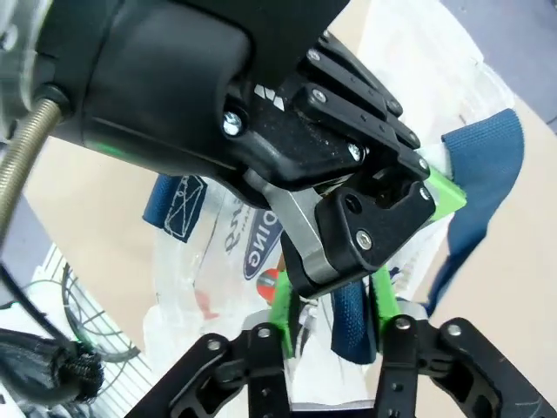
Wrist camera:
Distance of pixel (332, 281) from camera < 19 cm? True or false?
true
Estimate, in the real 3D scene, the distance from pixel (145, 252) to pixel (107, 262). (in cm) A rough figure will do. Leave out the unit.
7
pixel (72, 288) further from lens than pixel (107, 262)
True or false?
true
